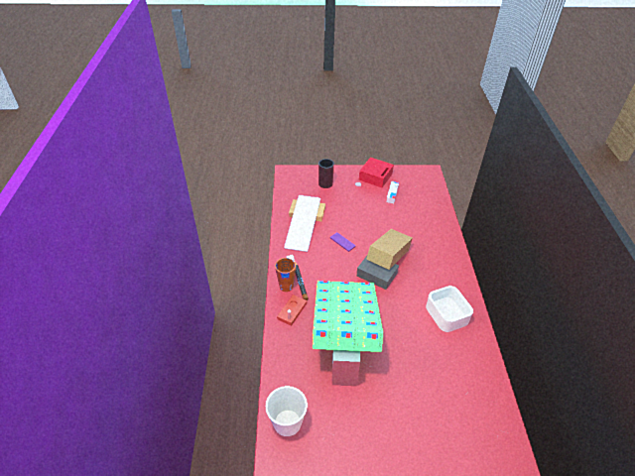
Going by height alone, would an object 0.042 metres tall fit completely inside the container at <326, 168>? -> yes
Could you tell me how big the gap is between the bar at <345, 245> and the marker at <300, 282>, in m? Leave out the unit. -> 0.137
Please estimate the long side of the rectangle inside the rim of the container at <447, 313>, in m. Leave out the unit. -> 0.087
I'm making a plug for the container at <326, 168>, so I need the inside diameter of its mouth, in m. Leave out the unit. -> 0.043
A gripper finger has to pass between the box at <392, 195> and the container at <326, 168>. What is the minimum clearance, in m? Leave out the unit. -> 0.181
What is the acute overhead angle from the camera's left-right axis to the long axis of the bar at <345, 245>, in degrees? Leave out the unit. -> 46
